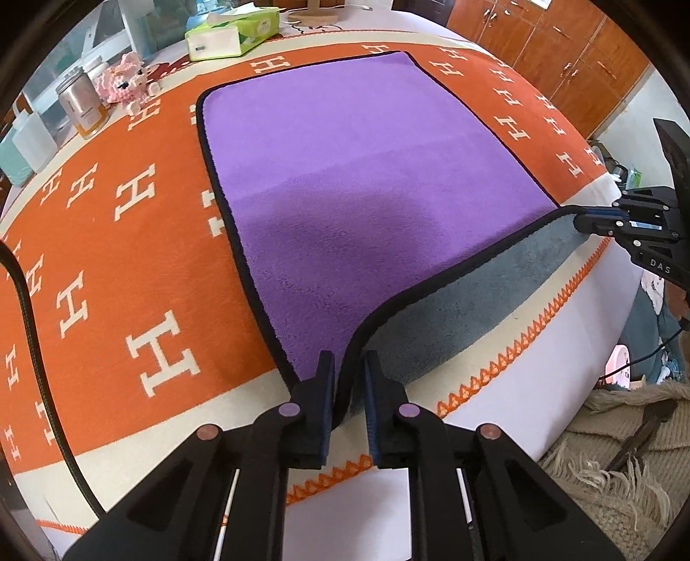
So how far away from us is the surface at 172,405 in this picture? 0.129 m
How far is the surface at 213,112 from where the picture was taken? 0.192 m
Which would the camera see as farther away: the surface at 355,128 or the surface at 442,475? the surface at 355,128
Tell me if the surface at 163,247 is farther away than the surface at 375,165. Reply YES or NO. NO
How far is the surface at 317,307 from where the picture was taken? 0.152 m
